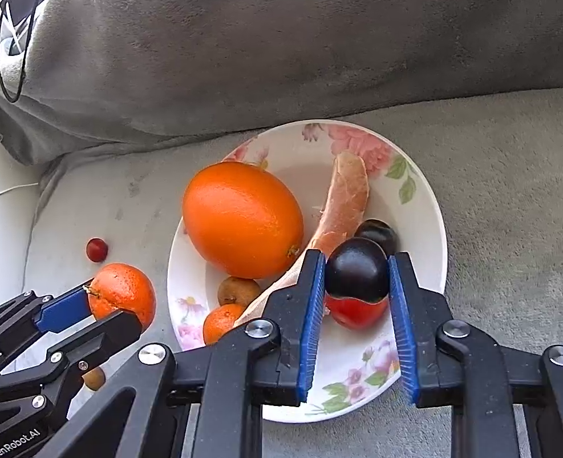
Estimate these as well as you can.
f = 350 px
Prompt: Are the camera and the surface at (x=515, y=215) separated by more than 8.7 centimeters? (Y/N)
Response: Y

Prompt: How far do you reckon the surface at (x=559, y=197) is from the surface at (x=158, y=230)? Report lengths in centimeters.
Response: ~30.8 centimeters

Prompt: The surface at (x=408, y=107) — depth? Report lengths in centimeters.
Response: ~21.9 centimeters

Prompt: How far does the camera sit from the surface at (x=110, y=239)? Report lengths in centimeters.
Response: ~34.6 centimeters

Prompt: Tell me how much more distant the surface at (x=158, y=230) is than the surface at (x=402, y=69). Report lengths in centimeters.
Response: ~11.4 centimeters

